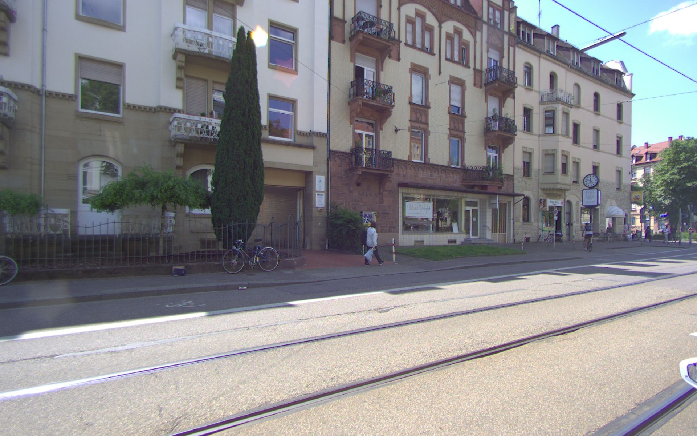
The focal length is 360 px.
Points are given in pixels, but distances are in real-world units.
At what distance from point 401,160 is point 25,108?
677 inches

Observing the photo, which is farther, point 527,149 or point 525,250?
point 527,149

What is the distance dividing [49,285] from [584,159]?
39.7 m

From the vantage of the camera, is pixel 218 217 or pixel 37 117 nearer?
pixel 218 217

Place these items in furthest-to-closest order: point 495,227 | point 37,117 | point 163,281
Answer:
point 495,227, point 37,117, point 163,281

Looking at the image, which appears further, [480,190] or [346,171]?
[480,190]

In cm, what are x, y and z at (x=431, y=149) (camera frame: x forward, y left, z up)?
(2322, -523, 447)

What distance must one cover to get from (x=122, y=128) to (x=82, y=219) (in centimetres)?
368

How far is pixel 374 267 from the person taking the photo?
1206 cm

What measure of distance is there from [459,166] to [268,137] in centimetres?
1356

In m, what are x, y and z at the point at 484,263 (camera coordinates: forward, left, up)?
(14.74, -5.51, -1.68)

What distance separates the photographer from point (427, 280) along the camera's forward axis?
962cm

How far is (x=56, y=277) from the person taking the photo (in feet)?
27.3

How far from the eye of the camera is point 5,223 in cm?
1119

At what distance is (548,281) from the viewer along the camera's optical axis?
9.47 metres

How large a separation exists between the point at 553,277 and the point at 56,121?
17496mm

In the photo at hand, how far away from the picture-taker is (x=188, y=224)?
49.4 feet

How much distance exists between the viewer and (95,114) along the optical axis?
1359 cm

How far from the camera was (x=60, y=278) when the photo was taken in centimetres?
820

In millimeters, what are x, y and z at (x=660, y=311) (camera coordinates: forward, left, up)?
(6210, -5374, -1509)

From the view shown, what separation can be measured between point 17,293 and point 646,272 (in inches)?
660

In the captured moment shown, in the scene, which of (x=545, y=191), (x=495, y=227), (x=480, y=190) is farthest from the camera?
(x=545, y=191)

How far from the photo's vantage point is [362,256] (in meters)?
12.9
